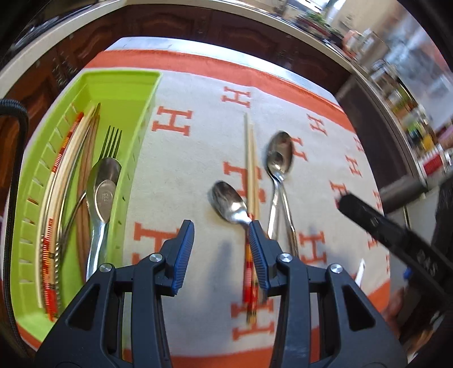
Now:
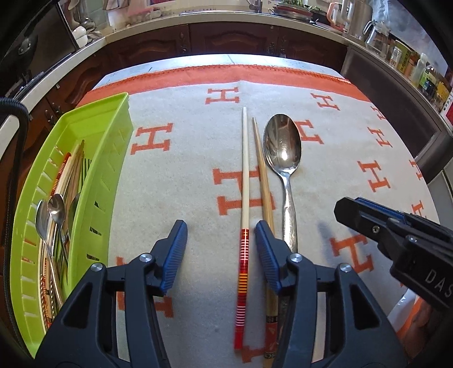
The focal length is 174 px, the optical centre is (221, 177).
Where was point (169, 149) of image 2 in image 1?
[188, 134]
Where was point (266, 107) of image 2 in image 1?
[270, 118]
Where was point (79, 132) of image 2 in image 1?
[95, 94]
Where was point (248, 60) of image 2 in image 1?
[260, 66]
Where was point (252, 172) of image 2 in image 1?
[253, 171]
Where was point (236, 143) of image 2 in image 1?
[243, 144]
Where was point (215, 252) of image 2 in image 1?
[220, 227]
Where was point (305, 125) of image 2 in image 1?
[296, 142]
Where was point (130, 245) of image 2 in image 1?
[149, 213]
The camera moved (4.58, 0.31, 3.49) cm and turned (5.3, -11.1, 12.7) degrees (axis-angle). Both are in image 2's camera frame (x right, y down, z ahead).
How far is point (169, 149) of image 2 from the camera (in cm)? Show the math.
In image 1: (188, 134)
Lens distortion: small
Without the rotation = (188, 134) rotated by (-5.3, 11.1, -12.7) degrees = (216, 156)
Shift in x = 216 - 169 = 47 px
Pixels from centre = 216 - 221 = -5 px
Depth = (focal length * move right - pixels from centre * move ahead) / shift = (174 * 4.58 - (-5) * 3.49) / 47 = (796.92 - (-17.45)) / 47 = 814.37 / 47 = 17.3 cm
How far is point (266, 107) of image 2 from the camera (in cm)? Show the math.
In image 1: (270, 118)
Lens distortion: too large to triangulate
Depth ≈ 21.2 cm
